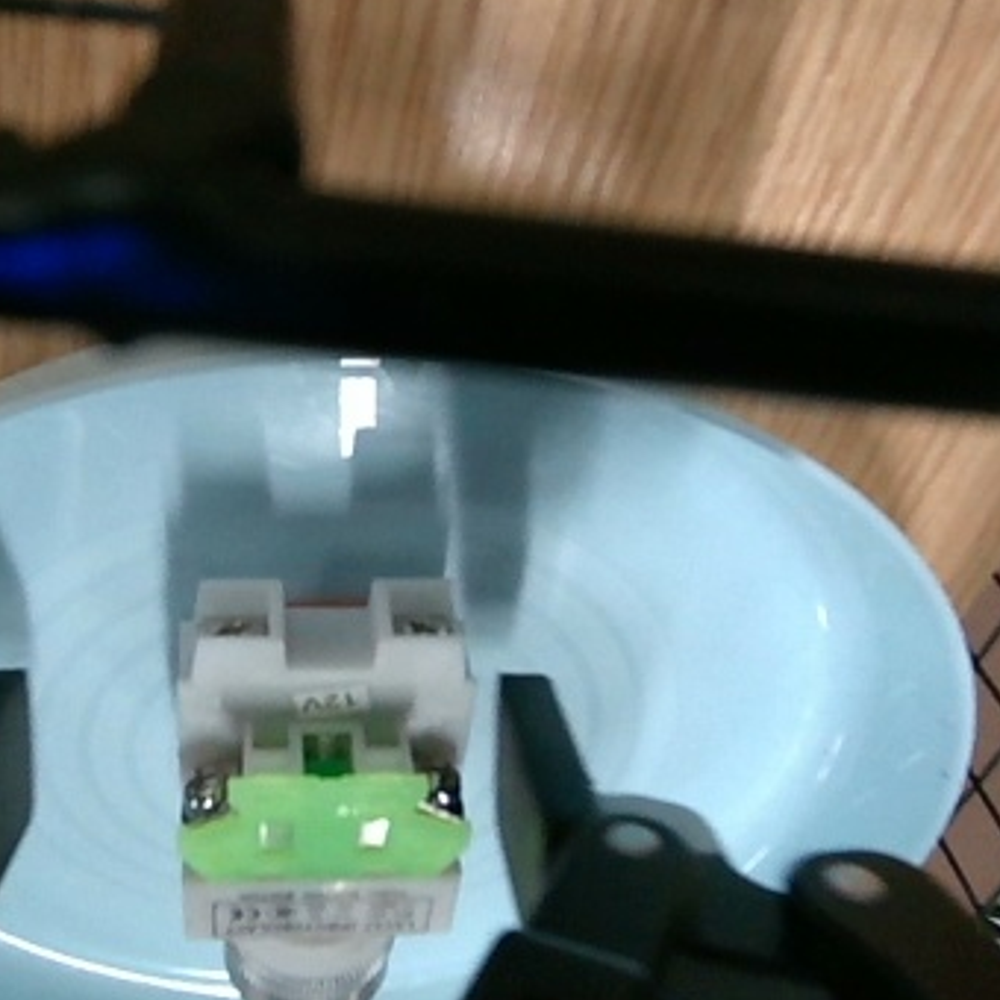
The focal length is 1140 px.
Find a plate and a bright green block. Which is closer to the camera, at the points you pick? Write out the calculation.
Plate: at (751, 651), depth ≈ 16.4 cm
Bright green block: at (295, 827), depth ≈ 14.2 cm
Compare the depths: 14.2 < 16.4
Closer to the camera: bright green block
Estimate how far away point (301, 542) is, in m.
0.150
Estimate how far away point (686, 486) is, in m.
0.144
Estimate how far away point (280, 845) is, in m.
0.143
